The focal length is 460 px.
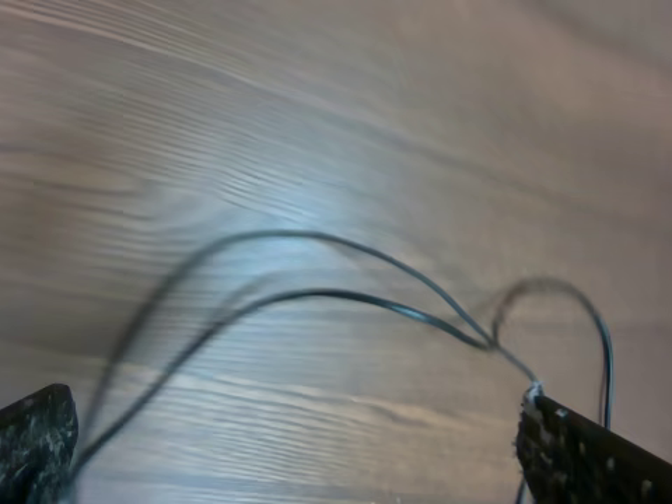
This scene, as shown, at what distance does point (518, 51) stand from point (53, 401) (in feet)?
1.484

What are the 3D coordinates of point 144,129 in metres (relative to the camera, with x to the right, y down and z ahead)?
(-0.130, -0.083, 0.300)

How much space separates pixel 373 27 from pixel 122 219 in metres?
0.243

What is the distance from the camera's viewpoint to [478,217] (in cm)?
40.3

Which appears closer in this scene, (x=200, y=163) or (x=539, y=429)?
(x=539, y=429)

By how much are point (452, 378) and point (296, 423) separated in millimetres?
141

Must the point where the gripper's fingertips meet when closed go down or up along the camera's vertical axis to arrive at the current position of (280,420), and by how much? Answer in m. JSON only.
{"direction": "down", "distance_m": 0.092}

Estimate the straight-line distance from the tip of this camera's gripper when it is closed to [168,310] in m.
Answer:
0.238

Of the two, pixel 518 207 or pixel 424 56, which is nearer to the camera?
pixel 424 56

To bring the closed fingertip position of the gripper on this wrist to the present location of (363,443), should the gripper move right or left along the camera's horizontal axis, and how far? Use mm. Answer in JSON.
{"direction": "right", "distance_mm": 29}

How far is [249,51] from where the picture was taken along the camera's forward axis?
327 millimetres

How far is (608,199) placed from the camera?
46.2cm

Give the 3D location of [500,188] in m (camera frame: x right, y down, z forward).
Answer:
(0.144, -0.056, 0.412)

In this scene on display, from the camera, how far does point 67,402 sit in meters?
0.090

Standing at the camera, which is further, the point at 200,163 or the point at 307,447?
the point at 307,447

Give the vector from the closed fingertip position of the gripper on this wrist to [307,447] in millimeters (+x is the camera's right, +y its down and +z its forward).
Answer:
(-15, 115, 251)

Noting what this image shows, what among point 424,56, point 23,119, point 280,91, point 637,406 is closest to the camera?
point 23,119

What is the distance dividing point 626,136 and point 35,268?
20.96 inches

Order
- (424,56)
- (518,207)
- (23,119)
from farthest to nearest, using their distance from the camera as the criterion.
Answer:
(518,207) > (424,56) > (23,119)

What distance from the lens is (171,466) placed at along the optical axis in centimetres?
30.8

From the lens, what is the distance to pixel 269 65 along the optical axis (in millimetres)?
333

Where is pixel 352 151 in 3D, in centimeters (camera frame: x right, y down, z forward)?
(1.2, -7.8, 35.8)

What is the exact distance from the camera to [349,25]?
0.357 metres

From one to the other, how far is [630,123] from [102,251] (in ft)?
1.641

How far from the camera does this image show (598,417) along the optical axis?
1.508ft

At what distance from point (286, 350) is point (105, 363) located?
125 millimetres

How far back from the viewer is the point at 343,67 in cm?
35.5
